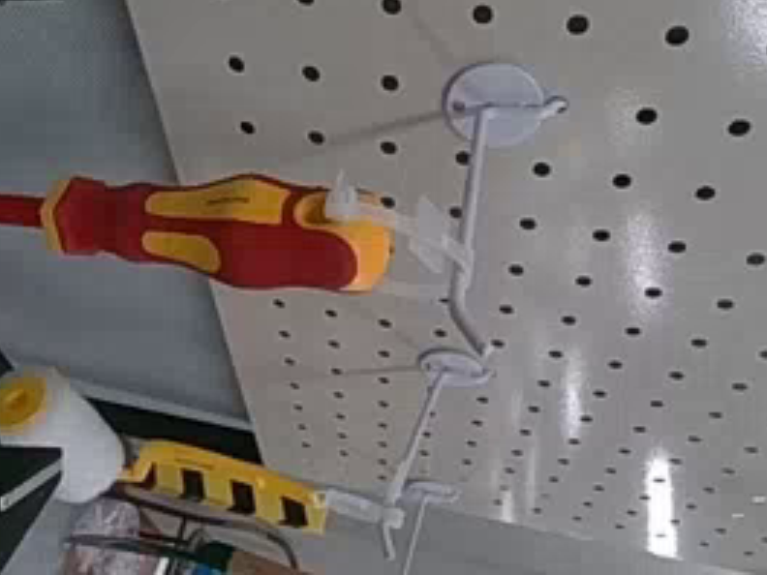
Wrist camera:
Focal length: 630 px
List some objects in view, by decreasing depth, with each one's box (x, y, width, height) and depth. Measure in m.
1. white pegboard hook: [401, 479, 58, 96]; 0.468 m
2. white pegboard hook: [381, 348, 110, 212]; 0.341 m
3. white pegboard hook: [442, 64, 127, 293]; 0.215 m

